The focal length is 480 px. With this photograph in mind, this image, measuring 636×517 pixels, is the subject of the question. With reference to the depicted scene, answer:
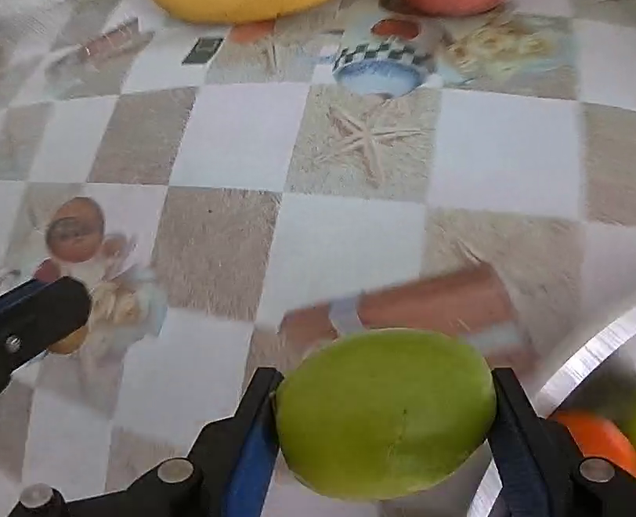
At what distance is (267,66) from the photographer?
9.65 inches

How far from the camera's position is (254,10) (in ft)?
0.809

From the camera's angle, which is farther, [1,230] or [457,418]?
[1,230]

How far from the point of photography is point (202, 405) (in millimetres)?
199

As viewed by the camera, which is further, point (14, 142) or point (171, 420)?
point (14, 142)

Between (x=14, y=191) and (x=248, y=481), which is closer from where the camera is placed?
(x=248, y=481)

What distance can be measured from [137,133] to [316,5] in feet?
0.421

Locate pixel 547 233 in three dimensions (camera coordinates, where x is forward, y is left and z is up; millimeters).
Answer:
(178, -92, 10)

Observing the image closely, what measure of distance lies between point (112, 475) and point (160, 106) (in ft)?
0.655

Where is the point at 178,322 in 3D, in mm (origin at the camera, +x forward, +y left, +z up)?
(215, 65, -29)

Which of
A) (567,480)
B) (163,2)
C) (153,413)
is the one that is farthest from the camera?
(163,2)

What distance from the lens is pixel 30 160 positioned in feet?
0.944

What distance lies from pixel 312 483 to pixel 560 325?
0.119 meters

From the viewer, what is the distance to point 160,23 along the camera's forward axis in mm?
297

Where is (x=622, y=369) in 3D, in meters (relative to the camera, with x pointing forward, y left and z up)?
(0.142, -0.106, -0.040)

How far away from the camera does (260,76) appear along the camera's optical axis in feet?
0.801

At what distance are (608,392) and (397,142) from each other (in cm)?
13.8

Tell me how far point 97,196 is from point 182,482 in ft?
0.722

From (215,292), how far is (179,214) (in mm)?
47

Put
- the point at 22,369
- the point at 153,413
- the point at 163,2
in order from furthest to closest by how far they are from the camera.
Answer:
1. the point at 163,2
2. the point at 22,369
3. the point at 153,413

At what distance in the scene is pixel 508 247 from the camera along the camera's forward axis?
181mm

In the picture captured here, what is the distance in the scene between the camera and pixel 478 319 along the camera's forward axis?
177 millimetres

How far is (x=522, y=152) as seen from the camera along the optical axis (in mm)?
191
